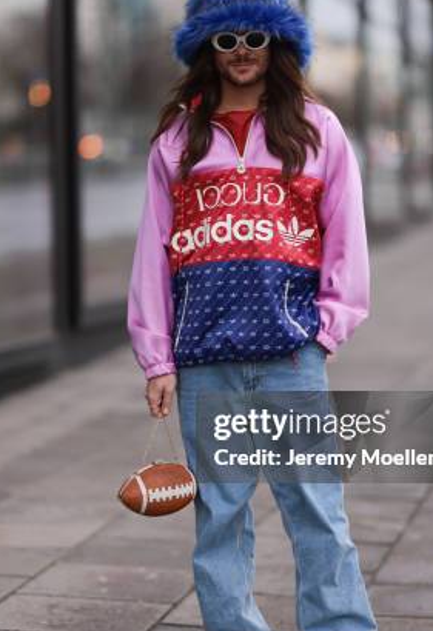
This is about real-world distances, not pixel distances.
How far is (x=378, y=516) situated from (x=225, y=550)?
209cm

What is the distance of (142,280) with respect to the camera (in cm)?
395

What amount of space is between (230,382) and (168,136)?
0.61 m

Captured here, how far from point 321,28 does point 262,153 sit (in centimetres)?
1433

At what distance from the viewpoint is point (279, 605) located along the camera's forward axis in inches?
191

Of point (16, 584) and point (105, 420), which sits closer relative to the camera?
point (16, 584)

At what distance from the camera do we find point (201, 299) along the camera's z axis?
389 centimetres

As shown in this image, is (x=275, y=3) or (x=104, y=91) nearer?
(x=275, y=3)

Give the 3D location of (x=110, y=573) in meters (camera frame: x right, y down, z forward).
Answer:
(-0.33, 0.80, 5.24)

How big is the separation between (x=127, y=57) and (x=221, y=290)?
761cm

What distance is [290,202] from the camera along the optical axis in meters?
3.90

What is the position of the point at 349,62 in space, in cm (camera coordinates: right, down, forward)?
(159, -304, 1997)

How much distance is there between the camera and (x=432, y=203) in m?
26.9

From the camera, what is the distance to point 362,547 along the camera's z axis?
558cm

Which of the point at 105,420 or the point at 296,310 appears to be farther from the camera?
the point at 105,420

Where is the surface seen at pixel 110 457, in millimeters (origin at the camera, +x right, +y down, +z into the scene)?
(-454, 609, 7185)

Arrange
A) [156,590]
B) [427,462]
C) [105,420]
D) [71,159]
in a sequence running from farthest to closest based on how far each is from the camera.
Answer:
[71,159] > [105,420] > [156,590] > [427,462]

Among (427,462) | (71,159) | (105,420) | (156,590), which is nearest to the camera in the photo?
(427,462)

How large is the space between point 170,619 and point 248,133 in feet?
4.97

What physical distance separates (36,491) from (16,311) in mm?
3129

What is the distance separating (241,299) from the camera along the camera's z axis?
3.86 m

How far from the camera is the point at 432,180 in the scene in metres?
27.8

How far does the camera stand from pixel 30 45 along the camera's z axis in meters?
9.63
